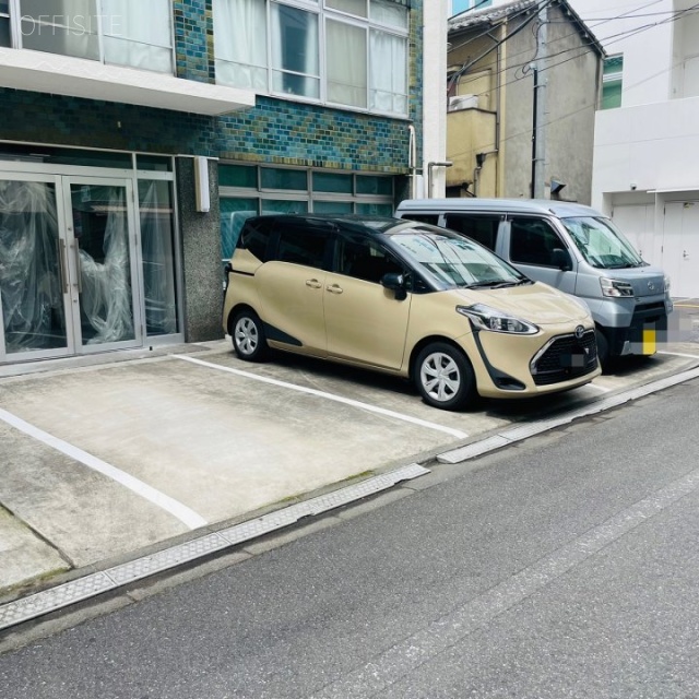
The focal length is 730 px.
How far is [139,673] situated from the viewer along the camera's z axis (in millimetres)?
3086

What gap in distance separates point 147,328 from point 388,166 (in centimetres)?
555

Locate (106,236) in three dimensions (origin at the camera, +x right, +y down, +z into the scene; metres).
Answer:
(-3.23, -1.50, 9.69)

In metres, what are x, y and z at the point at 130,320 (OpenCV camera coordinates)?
(-3.03, -0.40, 10.08)

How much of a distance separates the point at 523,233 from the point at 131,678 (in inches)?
307

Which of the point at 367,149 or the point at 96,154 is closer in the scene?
the point at 96,154

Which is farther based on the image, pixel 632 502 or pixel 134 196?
pixel 134 196

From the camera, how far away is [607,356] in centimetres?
887

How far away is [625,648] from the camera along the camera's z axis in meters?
3.15

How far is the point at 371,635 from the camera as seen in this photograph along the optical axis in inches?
131

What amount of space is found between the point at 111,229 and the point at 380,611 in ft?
24.9

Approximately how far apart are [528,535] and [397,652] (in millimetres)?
1473

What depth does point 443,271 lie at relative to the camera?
7.61m

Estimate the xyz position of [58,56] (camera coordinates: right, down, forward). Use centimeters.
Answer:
(-317, -319, 793)

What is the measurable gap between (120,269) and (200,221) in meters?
1.40

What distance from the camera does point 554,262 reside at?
9.28 meters

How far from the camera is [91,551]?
14.0ft

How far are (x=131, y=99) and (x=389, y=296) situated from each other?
4.49 metres

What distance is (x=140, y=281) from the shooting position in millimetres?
10055

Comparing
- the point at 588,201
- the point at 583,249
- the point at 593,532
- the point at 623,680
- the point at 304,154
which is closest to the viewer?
the point at 623,680

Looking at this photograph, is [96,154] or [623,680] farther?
[96,154]

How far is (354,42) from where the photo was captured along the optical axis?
12.6 m

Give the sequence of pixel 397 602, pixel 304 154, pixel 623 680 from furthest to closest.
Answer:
pixel 304 154 → pixel 397 602 → pixel 623 680
